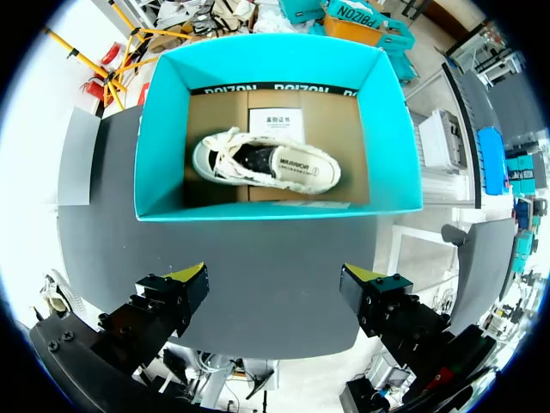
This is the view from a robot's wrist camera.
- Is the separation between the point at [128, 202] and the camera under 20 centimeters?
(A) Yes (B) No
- (B)
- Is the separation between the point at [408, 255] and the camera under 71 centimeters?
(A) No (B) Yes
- (B)
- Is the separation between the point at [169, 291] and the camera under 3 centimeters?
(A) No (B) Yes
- (A)
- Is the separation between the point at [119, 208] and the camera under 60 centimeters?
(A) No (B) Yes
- (B)
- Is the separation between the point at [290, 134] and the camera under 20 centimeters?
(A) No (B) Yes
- (A)
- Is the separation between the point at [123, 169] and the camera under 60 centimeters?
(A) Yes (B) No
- (A)
